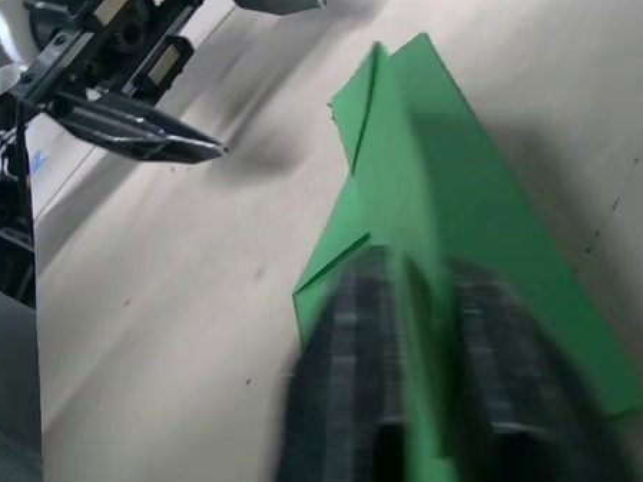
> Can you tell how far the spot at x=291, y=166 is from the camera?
8.1 in
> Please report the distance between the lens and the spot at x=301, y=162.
8.0 in
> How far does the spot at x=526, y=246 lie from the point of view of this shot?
4.4 in
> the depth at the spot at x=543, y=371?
2.6 in
